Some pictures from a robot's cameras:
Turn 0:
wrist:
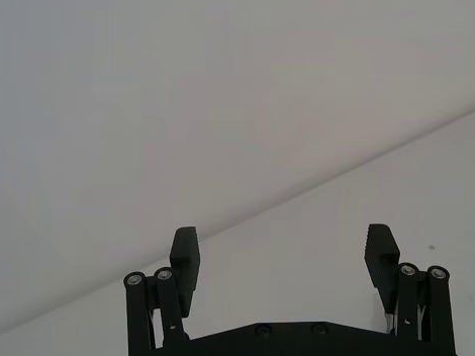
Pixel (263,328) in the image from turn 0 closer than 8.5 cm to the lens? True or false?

false

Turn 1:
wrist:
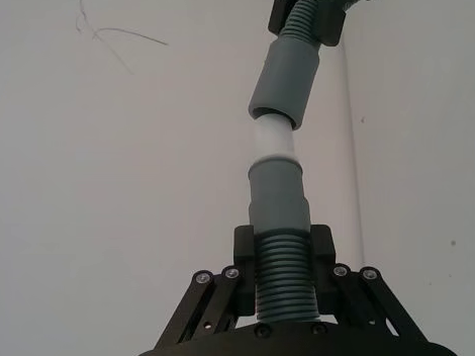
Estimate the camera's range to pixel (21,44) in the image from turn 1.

approximately 52.3 cm

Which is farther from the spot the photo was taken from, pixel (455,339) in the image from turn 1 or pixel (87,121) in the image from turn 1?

pixel (87,121) in the image from turn 1

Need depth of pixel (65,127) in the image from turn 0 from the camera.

approximately 36.2 cm

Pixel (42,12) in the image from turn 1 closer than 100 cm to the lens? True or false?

true

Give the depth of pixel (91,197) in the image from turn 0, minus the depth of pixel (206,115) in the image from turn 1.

-16.3 cm

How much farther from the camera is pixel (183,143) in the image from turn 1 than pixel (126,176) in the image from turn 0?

14.0 cm

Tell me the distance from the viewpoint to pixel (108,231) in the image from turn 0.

approximately 41.5 cm

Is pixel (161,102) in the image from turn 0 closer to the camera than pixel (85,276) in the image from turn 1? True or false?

true

